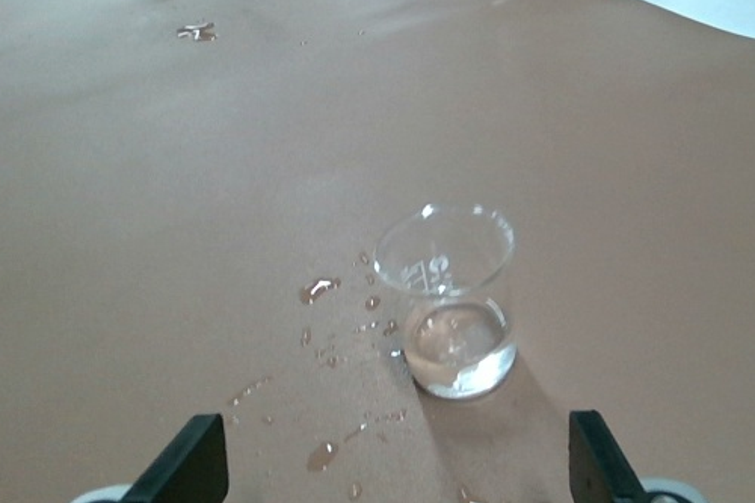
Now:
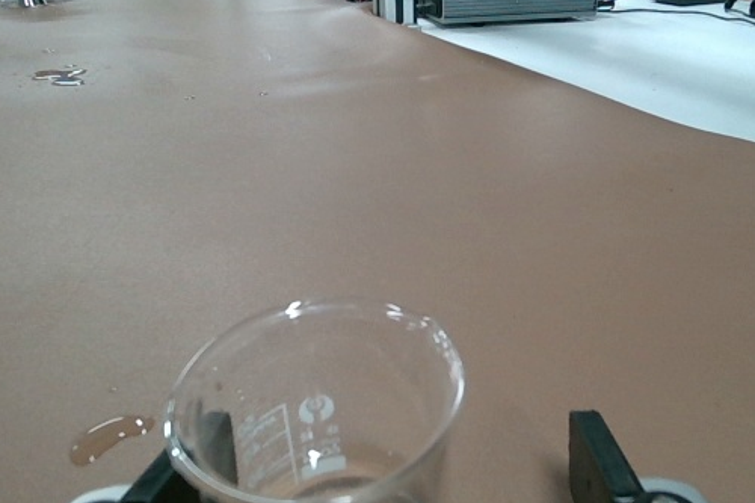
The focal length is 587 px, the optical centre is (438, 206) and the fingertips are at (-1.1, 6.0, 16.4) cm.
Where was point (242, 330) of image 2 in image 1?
[397, 225]
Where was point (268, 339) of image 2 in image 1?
[410, 229]
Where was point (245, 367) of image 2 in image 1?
[400, 243]
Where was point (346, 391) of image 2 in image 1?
[454, 254]
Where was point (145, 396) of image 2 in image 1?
[332, 267]
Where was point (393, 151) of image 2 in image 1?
[473, 80]
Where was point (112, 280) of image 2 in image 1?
[292, 199]
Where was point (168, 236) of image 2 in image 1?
[318, 165]
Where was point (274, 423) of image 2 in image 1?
[417, 272]
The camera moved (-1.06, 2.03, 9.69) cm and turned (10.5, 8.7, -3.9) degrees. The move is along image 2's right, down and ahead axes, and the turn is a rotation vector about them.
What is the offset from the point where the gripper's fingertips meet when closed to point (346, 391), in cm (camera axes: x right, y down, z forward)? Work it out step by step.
In image 1: (454, 254)
Lens distortion: small, but there's too little parallax to triangulate reliably
Depth by eye: about 17.8 cm
Right of the camera = (x - centre x) * depth / focal length = (346 - 438) * 17.8 / 587 = -2.8 cm
Down from the camera = (y - centre y) * depth / focal length = (391 - 206) * 17.8 / 587 = 5.6 cm
Offset = (right, down, depth) - fingertips = (-2.8, 5.6, 17.8) - (-1.1, 6.0, 16.4) = (-1.7, -0.4, 1.4) cm
Would the fingertips close on that exact spot? maybe
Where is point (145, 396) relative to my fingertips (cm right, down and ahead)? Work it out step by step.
In image 1: (332, 267)
Lens distortion: small
Corrected for the turn = (332, 267) rotated by (-10.5, -8.7, 3.9) degrees = (222, 373)
Shift in x = 222 - 145 = 77 px
Pixels from centre = 222 - 438 = -216 px
Depth = (focal length * move right - pixels from centre * move ahead) / shift = (587 * (-1.06) - (-216) * 9.69) / 77 = (-622.22 - (-2093.04)) / 77 = 1470.82 / 77 = 19.1 cm
Right of the camera = (x - centre x) * depth / focal length = (145 - 438) * 19.1 / 587 = -9.5 cm
Down from the camera = (y - centre y) * depth / focal length = (396 - 206) * 19.1 / 587 = 6.2 cm
Offset = (right, down, depth) - fingertips = (-9.5, 6.2, 19.1) - (-1.1, 6.0, 16.4) = (-8.4, 0.2, 2.7) cm
Would the fingertips close on that exact spot? no
